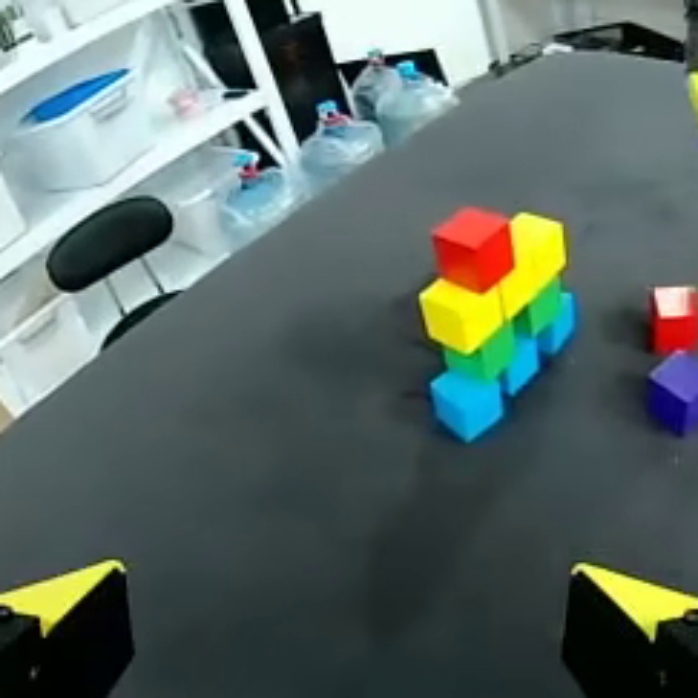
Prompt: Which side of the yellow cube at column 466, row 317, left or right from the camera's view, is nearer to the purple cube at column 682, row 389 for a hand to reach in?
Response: Right

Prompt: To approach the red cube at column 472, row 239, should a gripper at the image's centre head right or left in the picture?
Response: Right

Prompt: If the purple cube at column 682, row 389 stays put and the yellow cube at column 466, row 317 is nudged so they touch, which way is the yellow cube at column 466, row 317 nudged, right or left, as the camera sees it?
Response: Right

